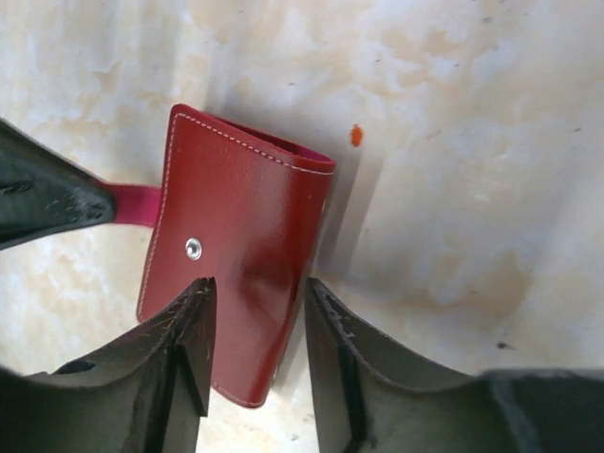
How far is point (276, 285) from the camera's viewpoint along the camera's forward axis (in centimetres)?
15.3

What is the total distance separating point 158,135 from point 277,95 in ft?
0.25

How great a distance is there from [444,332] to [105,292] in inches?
7.85

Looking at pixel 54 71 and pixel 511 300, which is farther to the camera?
pixel 54 71

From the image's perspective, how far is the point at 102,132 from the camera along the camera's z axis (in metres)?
0.23

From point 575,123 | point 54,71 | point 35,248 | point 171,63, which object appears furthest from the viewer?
point 35,248

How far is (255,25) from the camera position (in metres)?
0.16

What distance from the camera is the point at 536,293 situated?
0.393 feet

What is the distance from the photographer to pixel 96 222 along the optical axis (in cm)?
17.6

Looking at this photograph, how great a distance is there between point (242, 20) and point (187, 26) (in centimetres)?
3.3

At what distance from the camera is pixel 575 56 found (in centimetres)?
10.9

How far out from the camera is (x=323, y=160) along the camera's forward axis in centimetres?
14.2

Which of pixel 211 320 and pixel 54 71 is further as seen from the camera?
pixel 54 71

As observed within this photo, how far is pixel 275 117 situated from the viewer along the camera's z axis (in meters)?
0.16

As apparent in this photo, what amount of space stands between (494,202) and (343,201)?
0.05 meters

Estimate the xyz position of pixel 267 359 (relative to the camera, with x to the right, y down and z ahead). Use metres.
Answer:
(-0.014, 0.053, 0.163)

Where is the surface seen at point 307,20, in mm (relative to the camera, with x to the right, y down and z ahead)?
(2, -75, 149)

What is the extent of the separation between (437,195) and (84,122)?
209mm

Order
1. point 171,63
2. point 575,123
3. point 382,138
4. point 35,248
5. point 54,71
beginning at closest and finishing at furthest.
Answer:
point 575,123 < point 382,138 < point 171,63 < point 54,71 < point 35,248

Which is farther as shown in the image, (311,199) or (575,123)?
(311,199)

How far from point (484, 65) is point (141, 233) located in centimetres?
17.6

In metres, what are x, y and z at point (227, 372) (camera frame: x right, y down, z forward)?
(-0.032, 0.062, 0.171)

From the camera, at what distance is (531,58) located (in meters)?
0.11
